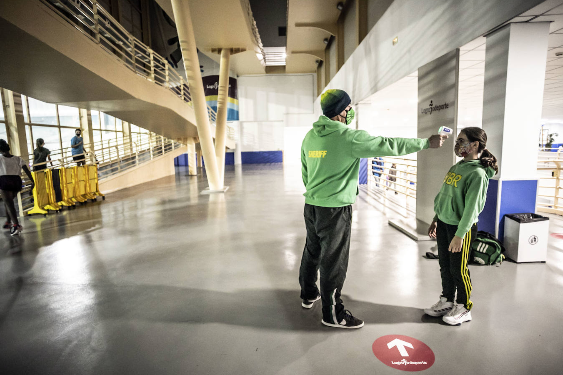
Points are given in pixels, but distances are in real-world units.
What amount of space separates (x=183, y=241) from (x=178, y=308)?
2166 millimetres

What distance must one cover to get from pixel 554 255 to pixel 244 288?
11.9ft

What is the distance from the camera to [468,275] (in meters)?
2.30

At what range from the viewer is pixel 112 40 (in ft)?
52.3

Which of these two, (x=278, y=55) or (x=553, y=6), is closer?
(x=553, y=6)

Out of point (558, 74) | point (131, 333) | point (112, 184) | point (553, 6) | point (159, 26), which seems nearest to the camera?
point (131, 333)

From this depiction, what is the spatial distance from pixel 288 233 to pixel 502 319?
3137 mm

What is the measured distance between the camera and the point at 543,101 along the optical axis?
12257 mm

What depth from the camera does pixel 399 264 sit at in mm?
3574

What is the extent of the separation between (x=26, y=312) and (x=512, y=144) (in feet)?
16.6

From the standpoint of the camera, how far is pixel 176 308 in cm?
274

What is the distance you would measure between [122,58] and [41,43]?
1411cm

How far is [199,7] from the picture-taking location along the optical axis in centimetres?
882

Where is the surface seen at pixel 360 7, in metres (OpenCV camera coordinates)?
(2.27, -5.18, 9.07)

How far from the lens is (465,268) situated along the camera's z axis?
7.46ft

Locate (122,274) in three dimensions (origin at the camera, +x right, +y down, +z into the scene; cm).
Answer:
(-180, 99, 357)

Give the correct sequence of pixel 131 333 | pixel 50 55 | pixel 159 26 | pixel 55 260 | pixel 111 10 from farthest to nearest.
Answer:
1. pixel 159 26
2. pixel 111 10
3. pixel 50 55
4. pixel 55 260
5. pixel 131 333

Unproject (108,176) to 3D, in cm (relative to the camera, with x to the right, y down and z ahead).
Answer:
(-614, -40, 1120)

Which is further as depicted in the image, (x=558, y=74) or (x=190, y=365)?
(x=558, y=74)

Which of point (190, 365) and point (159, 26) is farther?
point (159, 26)

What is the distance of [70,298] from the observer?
3010 millimetres

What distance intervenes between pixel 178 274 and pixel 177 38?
21.2 metres

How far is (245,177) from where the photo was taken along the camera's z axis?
14.3 m
